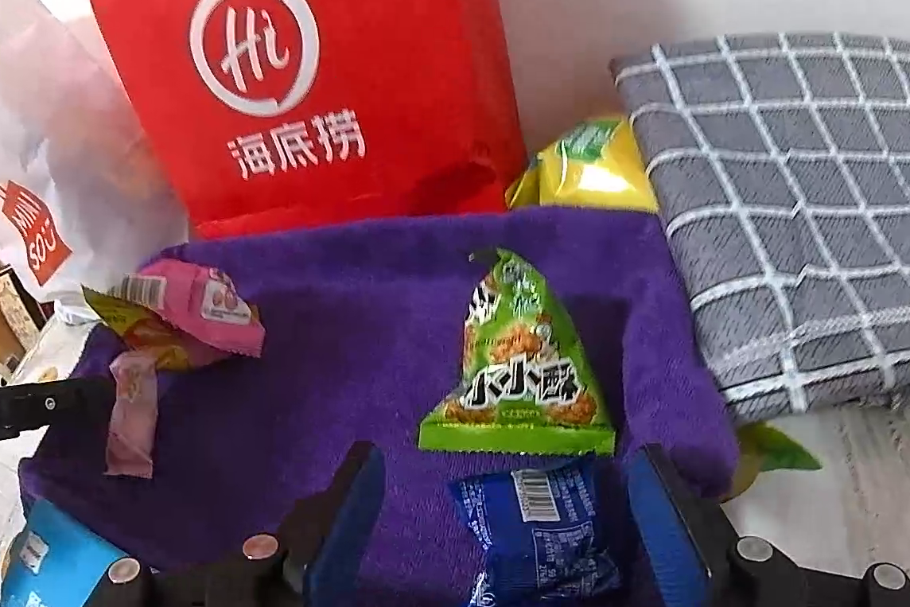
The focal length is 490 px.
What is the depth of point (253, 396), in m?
0.228
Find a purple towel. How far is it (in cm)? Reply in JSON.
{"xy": [355, 358], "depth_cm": 23.6}
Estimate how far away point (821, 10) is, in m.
0.233
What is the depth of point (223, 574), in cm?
6.3
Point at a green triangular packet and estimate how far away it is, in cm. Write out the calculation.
Pixel: (520, 373)
Edges: (516, 453), (524, 259)
Apparent size = √((524 − 516)² + (453 − 259)²) = 194 px
Actual size ≈ 7.2 cm
Distance = focal length × actual size / apparent size = 490 × 7.2 / 194 = 18.2 cm
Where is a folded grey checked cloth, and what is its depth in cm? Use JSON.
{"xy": [854, 214], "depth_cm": 19.7}
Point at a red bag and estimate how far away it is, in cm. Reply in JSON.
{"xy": [306, 24], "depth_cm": 18.9}
